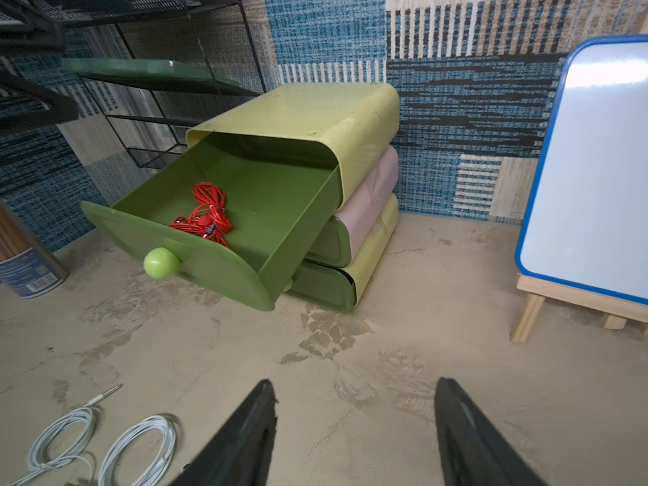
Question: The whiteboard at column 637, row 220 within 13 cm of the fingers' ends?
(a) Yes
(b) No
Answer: (b) No

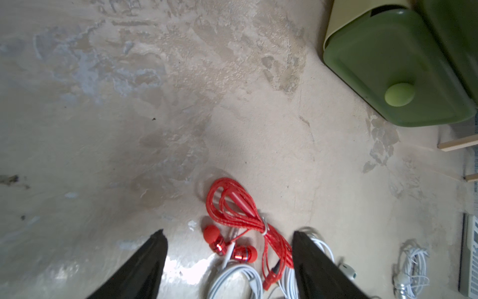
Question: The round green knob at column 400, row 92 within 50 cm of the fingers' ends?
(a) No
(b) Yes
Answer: (b) Yes

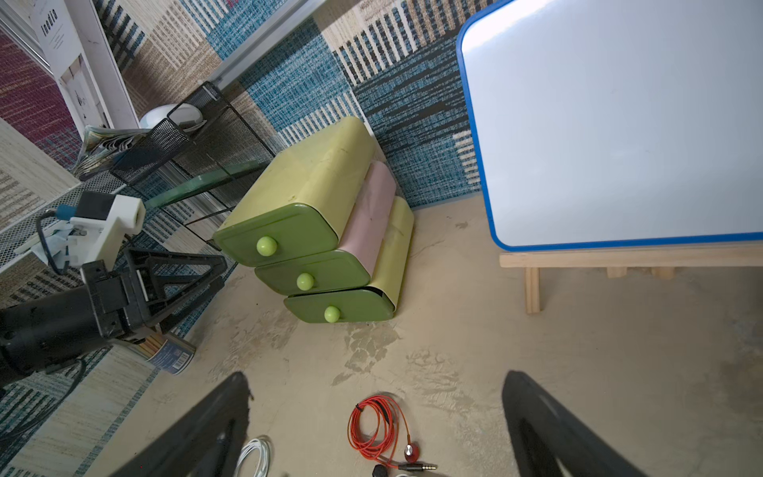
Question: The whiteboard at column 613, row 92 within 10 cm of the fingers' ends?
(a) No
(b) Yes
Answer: (a) No

